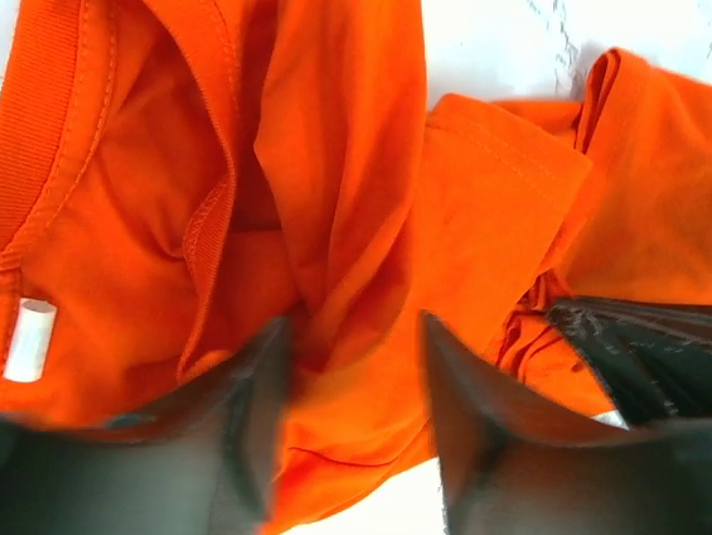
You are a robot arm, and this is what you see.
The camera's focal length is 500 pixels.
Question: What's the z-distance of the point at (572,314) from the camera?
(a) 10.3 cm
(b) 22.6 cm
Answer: (b)

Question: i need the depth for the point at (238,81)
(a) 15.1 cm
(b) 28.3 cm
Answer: (a)

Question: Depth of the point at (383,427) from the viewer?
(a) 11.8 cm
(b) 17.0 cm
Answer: (b)

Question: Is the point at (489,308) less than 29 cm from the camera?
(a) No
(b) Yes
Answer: (b)

